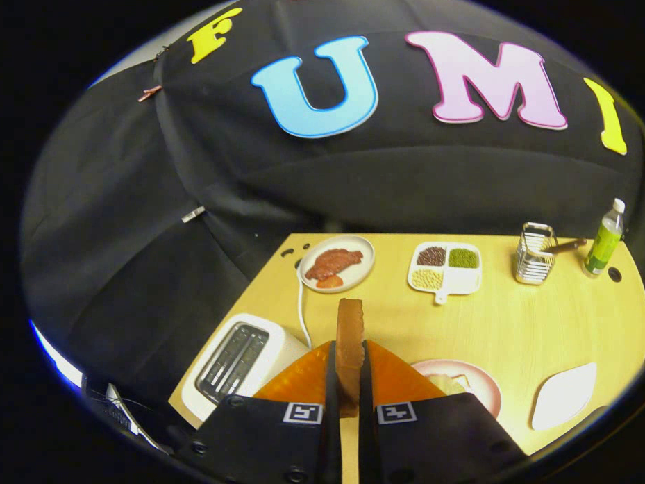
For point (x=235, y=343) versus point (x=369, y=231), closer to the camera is point (x=235, y=343).
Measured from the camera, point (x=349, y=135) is 0.526 metres away.
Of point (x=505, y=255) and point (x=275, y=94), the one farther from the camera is point (x=275, y=94).
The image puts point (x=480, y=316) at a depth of 0.328 metres.
